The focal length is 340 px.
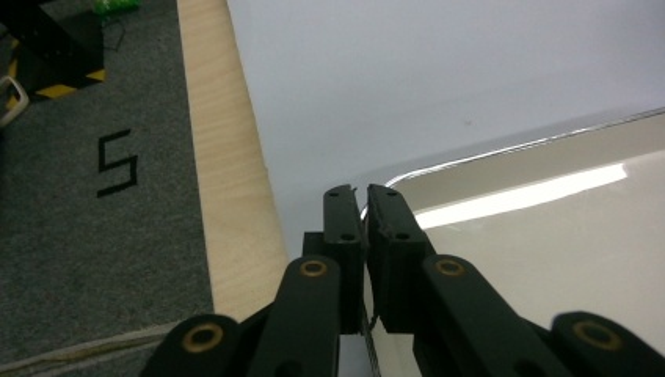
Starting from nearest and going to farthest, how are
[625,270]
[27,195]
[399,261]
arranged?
[399,261] → [625,270] → [27,195]

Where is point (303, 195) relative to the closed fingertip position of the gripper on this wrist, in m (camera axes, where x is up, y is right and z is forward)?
(0.004, -0.023, 0.038)

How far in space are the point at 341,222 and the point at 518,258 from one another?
0.072m

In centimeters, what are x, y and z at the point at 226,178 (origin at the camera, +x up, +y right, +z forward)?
(0.6, -5.6, 18.0)

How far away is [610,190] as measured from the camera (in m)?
0.121

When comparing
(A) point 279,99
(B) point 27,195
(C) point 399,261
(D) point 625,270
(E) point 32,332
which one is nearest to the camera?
(C) point 399,261

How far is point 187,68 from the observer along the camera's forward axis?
21.4 centimetres

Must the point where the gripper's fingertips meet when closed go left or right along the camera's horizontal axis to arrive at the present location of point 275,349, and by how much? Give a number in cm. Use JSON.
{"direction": "left", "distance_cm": 1.8}

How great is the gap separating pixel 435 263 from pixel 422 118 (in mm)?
102

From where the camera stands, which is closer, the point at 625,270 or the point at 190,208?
the point at 625,270

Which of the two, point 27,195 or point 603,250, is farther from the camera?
point 27,195

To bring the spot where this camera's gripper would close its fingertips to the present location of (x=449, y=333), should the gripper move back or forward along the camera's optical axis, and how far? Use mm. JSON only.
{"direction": "back", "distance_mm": 57}

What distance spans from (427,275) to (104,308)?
96.7 cm

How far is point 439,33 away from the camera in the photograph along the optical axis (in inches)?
6.93

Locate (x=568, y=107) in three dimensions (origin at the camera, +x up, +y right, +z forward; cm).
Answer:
(3.6, 10.6, 15.2)

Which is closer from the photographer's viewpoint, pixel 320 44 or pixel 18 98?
pixel 320 44

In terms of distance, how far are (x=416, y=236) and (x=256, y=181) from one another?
0.384 feet

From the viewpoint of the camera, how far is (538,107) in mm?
154

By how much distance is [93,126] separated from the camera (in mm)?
1025

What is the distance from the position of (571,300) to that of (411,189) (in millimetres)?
61

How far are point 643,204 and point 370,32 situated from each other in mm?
144

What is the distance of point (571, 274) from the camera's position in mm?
111

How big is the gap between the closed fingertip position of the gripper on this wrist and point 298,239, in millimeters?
40

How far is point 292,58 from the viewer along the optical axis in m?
0.182

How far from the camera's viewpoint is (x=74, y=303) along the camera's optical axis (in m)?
0.820

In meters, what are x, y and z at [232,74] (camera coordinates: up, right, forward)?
(0.069, -0.061, 0.207)

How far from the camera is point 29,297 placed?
2.767 feet
